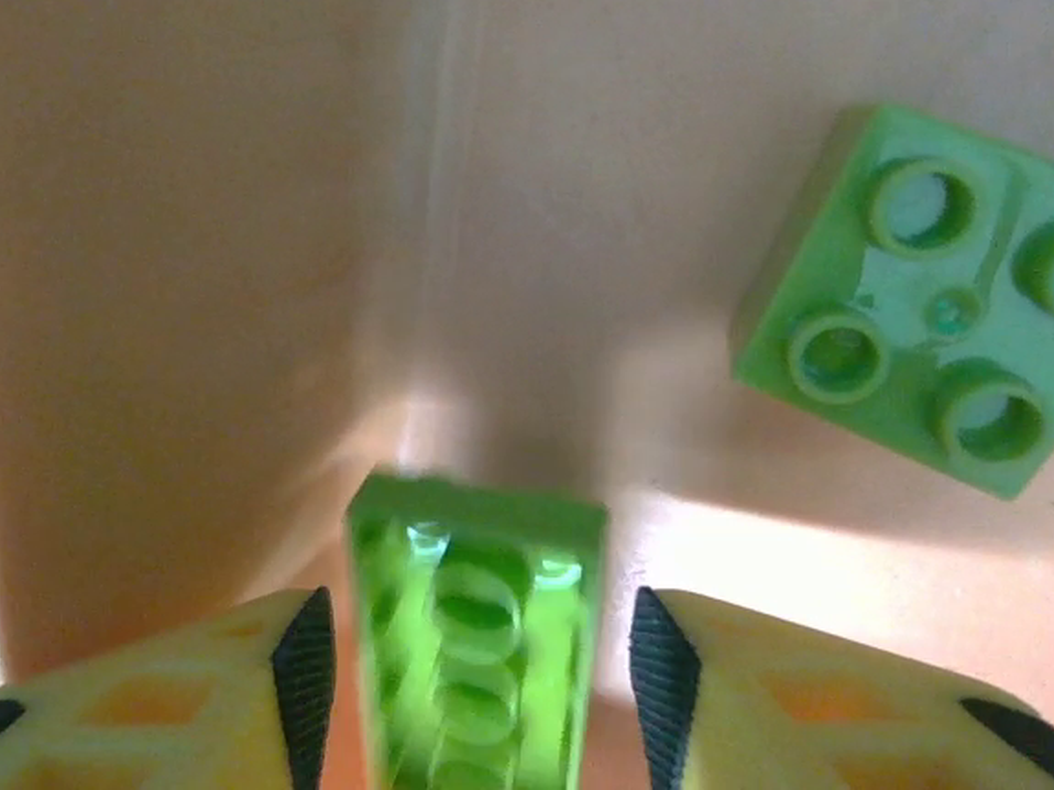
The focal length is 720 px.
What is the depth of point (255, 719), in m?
0.060
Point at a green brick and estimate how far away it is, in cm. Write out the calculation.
Location: (899, 312)
Endpoints: (870, 437), (1003, 143)
Apparent size = sqrt((1003 - 870)^2 + (437 - 143)^2) = 323 px
True size ≈ 3.1 cm
Distance from the camera = focal length * true size / apparent size = 720 * 3.1 / 323 = 6.9 cm
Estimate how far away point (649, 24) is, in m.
0.089
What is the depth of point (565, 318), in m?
0.105
